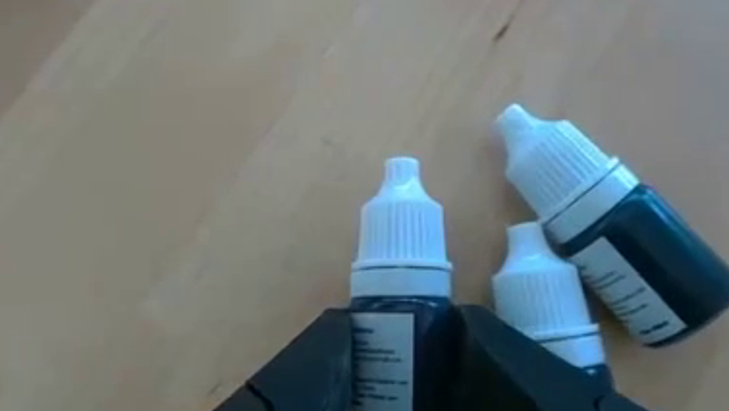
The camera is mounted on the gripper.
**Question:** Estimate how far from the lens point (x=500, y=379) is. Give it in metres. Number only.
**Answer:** 0.079

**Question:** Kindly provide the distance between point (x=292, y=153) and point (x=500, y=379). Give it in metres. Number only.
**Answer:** 0.063

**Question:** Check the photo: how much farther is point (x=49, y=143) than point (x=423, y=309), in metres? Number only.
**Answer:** 0.021

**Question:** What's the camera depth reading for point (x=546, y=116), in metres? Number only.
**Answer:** 0.127

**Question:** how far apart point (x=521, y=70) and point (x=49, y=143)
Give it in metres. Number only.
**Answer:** 0.096

